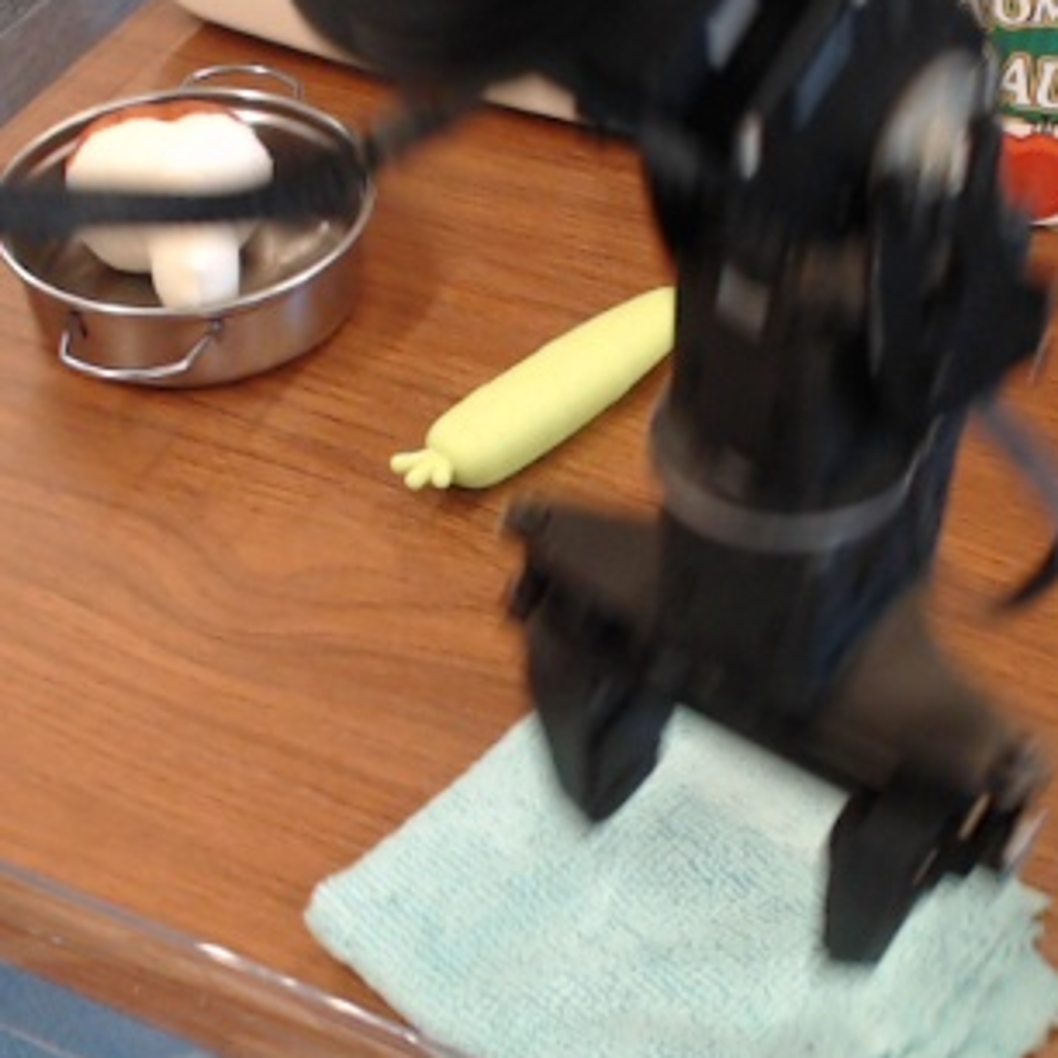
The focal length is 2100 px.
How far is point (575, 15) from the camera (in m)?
0.193
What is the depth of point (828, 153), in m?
0.244
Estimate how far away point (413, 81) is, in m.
0.203
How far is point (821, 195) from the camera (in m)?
0.248
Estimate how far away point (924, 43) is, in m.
0.245
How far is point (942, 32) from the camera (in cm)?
24.8
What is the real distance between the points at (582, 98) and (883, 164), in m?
0.050
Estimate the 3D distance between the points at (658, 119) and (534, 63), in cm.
3.7
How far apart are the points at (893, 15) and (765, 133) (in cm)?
2.1
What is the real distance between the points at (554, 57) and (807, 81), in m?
0.046
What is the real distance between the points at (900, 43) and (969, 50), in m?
0.017
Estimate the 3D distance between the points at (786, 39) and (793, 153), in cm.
1.4
